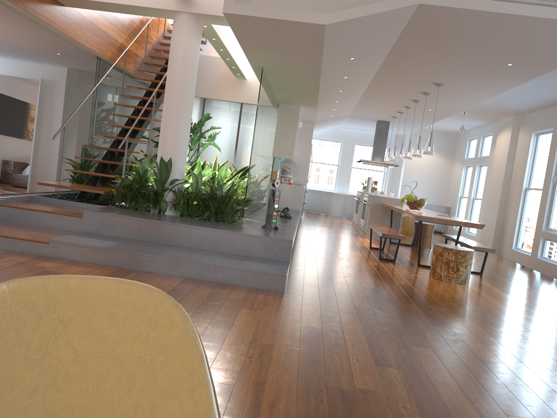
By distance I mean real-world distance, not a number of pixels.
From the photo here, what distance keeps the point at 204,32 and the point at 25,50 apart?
10.3 feet

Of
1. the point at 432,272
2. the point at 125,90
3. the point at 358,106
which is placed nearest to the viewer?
the point at 432,272

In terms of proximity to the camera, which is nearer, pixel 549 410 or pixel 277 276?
pixel 549 410

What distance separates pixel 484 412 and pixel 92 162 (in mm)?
6311

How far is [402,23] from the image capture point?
4449 millimetres

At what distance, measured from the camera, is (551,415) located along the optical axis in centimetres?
236

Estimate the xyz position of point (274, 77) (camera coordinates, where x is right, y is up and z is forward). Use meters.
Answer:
(-0.05, 1.78, 6.50)

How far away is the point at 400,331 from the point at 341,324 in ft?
1.37

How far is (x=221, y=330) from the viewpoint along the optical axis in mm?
2928

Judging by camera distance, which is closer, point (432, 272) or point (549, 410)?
point (549, 410)

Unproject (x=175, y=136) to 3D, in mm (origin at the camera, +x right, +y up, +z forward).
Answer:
(-1136, 800, 5317)

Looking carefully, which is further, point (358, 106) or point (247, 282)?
point (358, 106)

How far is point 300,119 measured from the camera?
975 cm

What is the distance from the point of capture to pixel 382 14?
4063 millimetres

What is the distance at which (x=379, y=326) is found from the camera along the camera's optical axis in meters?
3.47

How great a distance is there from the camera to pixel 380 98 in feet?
27.7

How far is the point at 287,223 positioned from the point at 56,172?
16.3 feet

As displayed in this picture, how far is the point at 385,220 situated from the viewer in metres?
9.10

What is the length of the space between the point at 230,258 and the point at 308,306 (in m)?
1.01

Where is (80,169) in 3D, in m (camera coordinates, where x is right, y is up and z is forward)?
(-2.60, 0.52, 6.35)

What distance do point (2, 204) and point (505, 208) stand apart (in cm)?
846

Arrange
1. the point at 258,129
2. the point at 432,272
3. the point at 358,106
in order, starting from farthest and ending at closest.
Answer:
the point at 358,106 → the point at 258,129 → the point at 432,272

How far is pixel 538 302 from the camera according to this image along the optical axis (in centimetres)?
516
